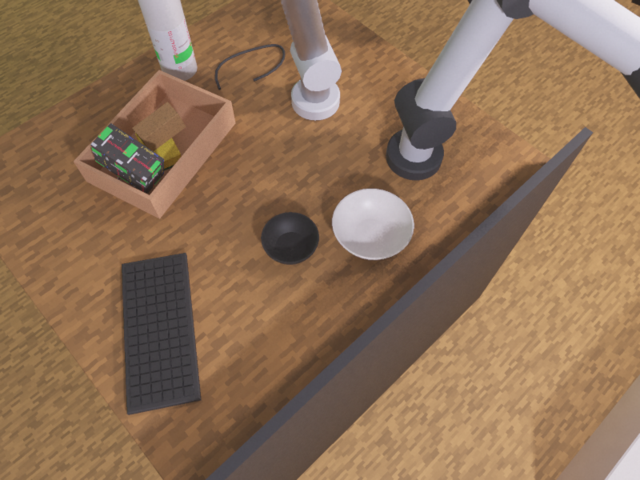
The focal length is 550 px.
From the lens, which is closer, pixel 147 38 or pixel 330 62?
pixel 330 62

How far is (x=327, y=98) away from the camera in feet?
4.214

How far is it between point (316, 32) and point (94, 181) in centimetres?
57.1

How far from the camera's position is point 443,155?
121.3cm

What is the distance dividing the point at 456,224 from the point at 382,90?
0.404 meters

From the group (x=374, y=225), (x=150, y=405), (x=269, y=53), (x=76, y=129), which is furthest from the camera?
(x=269, y=53)

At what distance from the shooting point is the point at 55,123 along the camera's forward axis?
1.291 m

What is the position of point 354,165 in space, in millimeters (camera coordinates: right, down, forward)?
(79, -170, 1238)

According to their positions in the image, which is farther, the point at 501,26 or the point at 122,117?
the point at 122,117

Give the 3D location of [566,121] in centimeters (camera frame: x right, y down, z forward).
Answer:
(104.6, -50.3, 231.0)

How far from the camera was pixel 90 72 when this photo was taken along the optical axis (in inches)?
95.67

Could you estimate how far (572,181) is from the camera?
7.103 feet

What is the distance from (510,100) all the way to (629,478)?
5.199 ft

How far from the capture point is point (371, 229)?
3.789 feet

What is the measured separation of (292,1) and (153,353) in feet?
2.316

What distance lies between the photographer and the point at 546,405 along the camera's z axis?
1753 mm

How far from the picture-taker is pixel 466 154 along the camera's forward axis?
4.113 feet
